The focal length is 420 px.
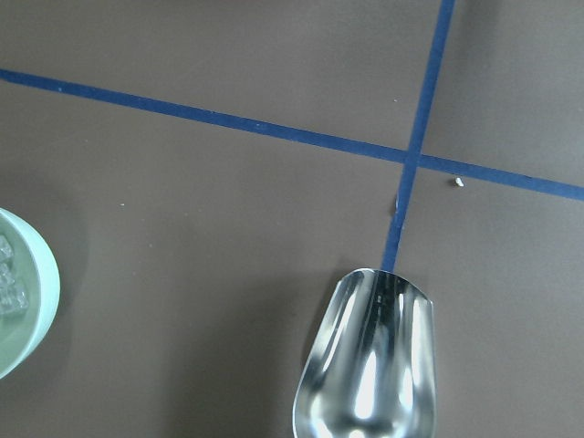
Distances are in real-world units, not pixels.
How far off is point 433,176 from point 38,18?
347 millimetres

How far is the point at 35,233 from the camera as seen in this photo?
12.74 inches

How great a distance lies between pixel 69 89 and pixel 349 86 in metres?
0.227

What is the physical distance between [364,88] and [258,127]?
8.9cm

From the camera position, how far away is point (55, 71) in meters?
0.345

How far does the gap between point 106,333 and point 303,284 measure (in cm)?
16.3

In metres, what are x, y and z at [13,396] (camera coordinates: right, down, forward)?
(-0.227, 0.145, 0.341)

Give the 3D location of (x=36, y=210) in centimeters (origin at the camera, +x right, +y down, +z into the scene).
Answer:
(-21.0, -0.6, 34.4)

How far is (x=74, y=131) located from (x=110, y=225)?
8.3 cm

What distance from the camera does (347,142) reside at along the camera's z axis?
33.1 centimetres

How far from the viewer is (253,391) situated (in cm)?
33.1

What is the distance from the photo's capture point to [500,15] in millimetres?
328

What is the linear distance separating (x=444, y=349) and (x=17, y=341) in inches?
12.82

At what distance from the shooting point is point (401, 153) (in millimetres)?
329

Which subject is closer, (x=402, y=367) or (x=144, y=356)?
(x=402, y=367)

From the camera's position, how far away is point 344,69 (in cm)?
33.3

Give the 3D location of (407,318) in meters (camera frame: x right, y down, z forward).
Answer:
(0.085, 0.074, 0.312)

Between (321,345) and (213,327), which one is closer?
(321,345)

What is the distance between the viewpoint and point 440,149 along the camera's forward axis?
1.075 ft

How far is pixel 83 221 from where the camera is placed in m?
0.341

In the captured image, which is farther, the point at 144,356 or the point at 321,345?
the point at 144,356
